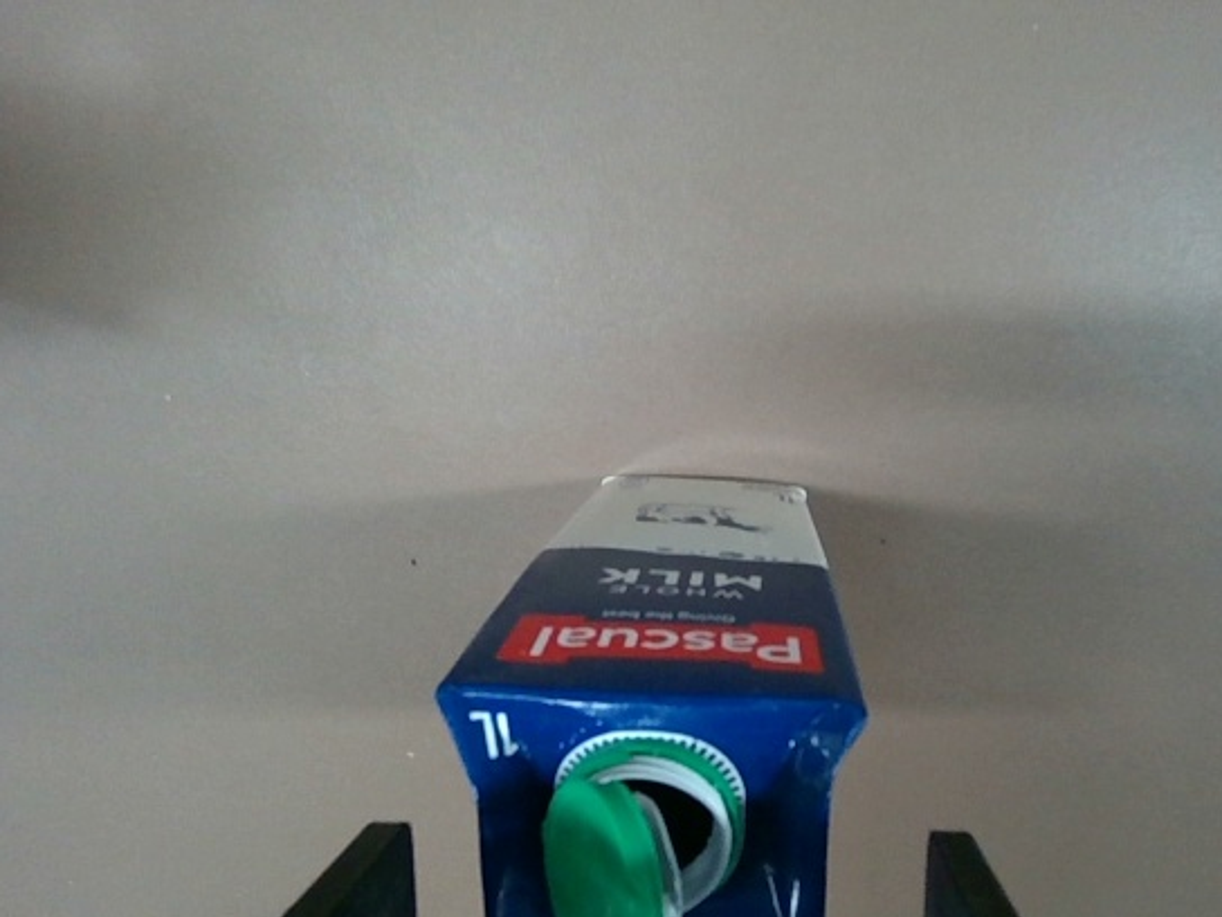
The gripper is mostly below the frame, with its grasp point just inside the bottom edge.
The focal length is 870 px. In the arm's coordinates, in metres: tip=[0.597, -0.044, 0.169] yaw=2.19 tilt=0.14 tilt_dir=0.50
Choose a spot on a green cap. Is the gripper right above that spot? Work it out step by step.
Green cap: pixel (600, 848)
Spot straight below the gripper: (671, 878)
Error right in the picture ≈ -0.006 m
Error up in the picture ≈ 0.030 m
Picture right, in the arm's axes = (cos(yaw), sin(yaw)) = (cos(2.19), sin(2.19)) = (-0.580, 0.814)
Picture up, in the arm's axes = (-sin(yaw), cos(yaw)) = (-0.814, -0.580)
Move = error right * picture right + error up * picture up = -0.006 * (-0.580, 0.814) + 0.030 * (-0.814, -0.580) = (-0.021, -0.022) m
Target = tip + move = (0.597, -0.044) + (-0.021, -0.022) = (0.576, -0.066) m
Length of the move = sqrt((-0.021)^2 + (-0.022)^2) = 0.030 m
Lined up (within 0.02 m)? 0.030 >= 0.02, so no
